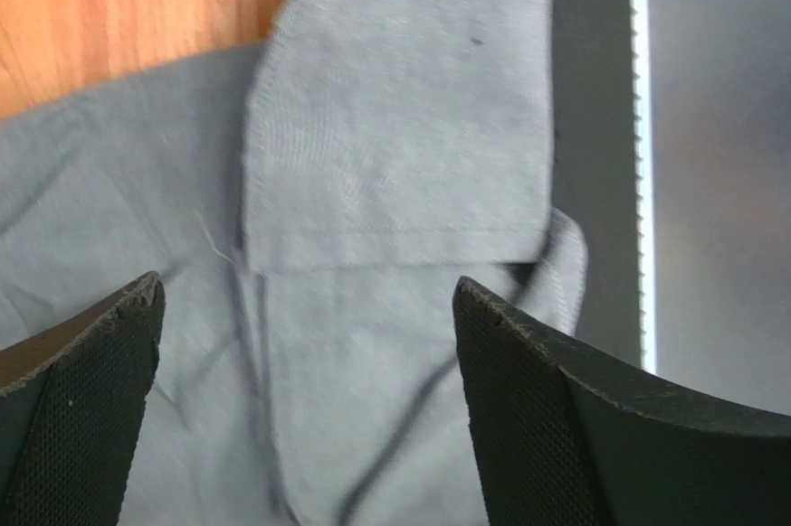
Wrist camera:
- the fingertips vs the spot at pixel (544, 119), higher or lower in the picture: Lower.
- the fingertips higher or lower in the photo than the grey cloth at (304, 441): Higher.
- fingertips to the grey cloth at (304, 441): 0.109 meters.
